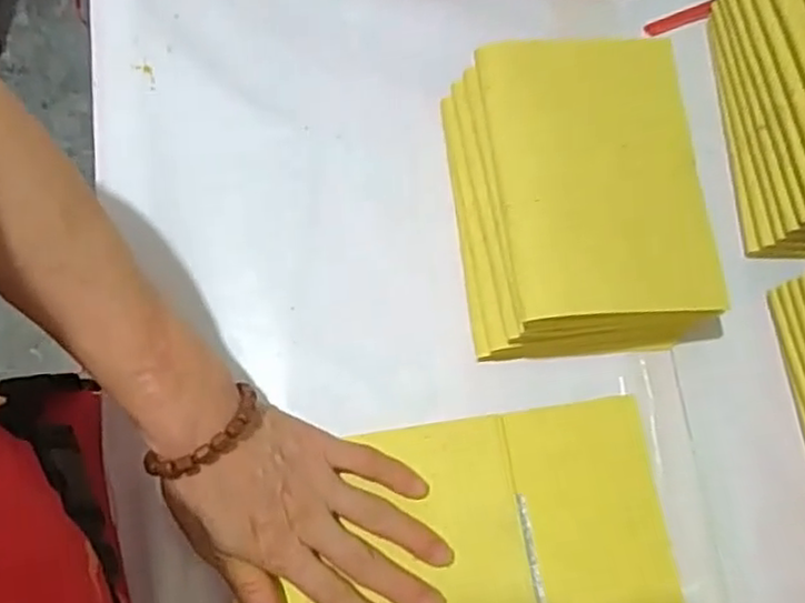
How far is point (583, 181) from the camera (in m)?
0.387
